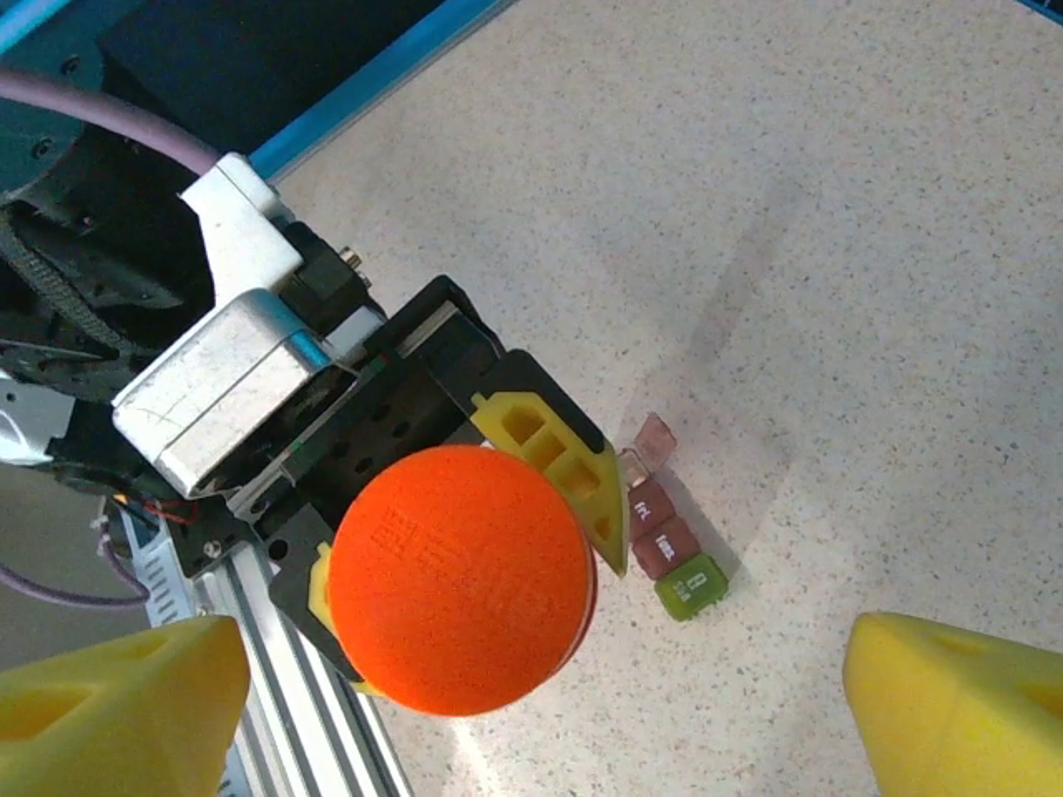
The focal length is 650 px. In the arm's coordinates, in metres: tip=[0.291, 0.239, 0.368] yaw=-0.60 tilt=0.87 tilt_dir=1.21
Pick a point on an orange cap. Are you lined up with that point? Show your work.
Orange cap: at (462, 576)
Where the gripper would land, going straight down: (583, 649)
Gap right in the image ≈ -0.021 m
Gap up in the image ≈ 0.013 m
Image right, in the arm's axes = (cos(yaw), sin(yaw)) = (cos(-0.60), sin(-0.60)) = (0.825, -0.565)
Image up, in the arm's axes = (-sin(yaw), cos(yaw)) = (0.565, 0.825)
Move = gap right × image right + gap up × image up = -0.021 × (0.825, -0.565) + 0.013 × (0.565, 0.825) = (-0.010, 0.023) m
Goal = tip + move = (0.291, 0.239) + (-0.010, 0.023) = (0.281, 0.262) m
Length of the move = √((-0.010)² + 0.023²) = 0.025 m
Lined up (within 0.02 m)? 0.025 ≥ 0.02, so no
